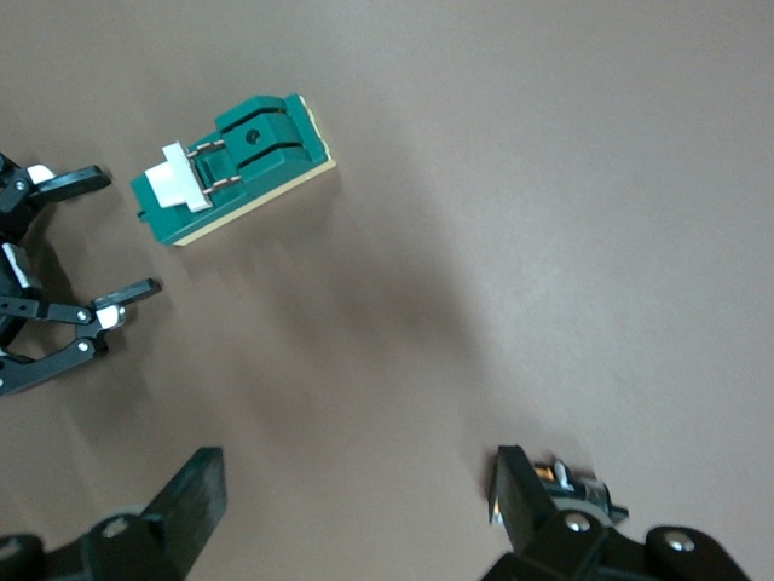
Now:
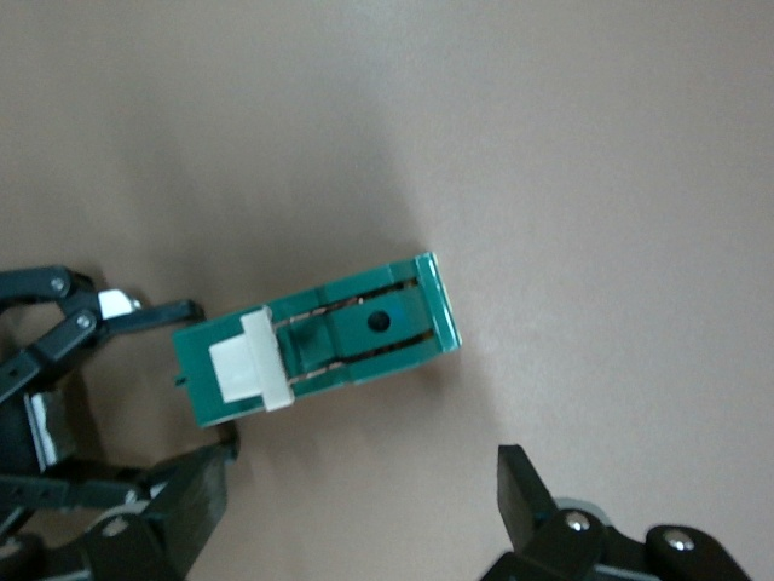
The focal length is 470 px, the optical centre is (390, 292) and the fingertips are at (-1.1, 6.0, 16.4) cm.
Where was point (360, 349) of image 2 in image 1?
[243, 158]
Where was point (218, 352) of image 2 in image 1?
[151, 175]
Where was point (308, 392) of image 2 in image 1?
[225, 203]
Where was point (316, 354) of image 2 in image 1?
[224, 175]
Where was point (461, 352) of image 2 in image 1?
[340, 173]
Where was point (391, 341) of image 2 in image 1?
[263, 149]
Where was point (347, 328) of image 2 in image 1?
[233, 145]
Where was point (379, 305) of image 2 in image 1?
[251, 125]
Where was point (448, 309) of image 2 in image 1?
[316, 133]
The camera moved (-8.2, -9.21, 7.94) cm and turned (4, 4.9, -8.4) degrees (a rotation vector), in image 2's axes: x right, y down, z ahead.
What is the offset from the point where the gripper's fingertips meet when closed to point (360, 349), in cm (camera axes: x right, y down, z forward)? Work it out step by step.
Same point in image 1: (243, 158)
Lens distortion: small
Without the rotation = (243, 158) rotated by (-4, -4.9, 8.4) degrees = (220, 166)
Shift in y = 166 - 349 = -183 px
Pixels from centre = 166 - 292 = -126 px
Depth = (focal length * move down - pixels from centre * move ahead) / shift = (470 * (-9.21) - (-126) * 7.94) / (-183) = (-4328.7 - (-1000.44)) / (-183) = -3328.26 / (-183) = 18.2 cm
Right of the camera = (x - centre x) * depth / focal length = (360 - 390) * 18.2 / 470 = -1.2 cm
Down from the camera = (y - centre y) * depth / focal length = (349 - 292) * 18.2 / 470 = 2.2 cm
From the fingertips = (right, down, depth) - fingertips = (-1.2, 2.2, 18.2) - (-1.1, 6.0, 16.4) = (-0.1, -3.8, 1.8) cm
Would the fingertips close on that exact spot? no
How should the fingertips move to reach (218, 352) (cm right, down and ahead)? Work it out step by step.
Same point in image 1: (151, 175)
Lens distortion: small
Without the rotation = (151, 175) rotated by (-4, -4.9, 8.4) degrees = (121, 167)
Shift in y = 167 - 352 = -185 px
Pixels from centre = 167 - 292 = -125 px
Depth = (focal length * move down - pixels from centre * move ahead) / shift = (470 * (-9.21) - (-125) * 7.94) / (-185) = (-4328.7 - (-992.5)) / (-185) = -3336.2 / (-185) = 18.0 cm
Right of the camera = (x - centre x) * depth / focal length = (218 - 390) * 18.0 / 470 = -6.6 cm
Down from the camera = (y - centre y) * depth / focal length = (352 - 292) * 18.0 / 470 = 2.3 cm
From the fingertips = (right, down, depth) - fingertips = (-6.6, 2.3, 18.0) - (-1.1, 6.0, 16.4) = (-5.5, -3.7, 1.6) cm
Would the fingertips close on that exact spot? no
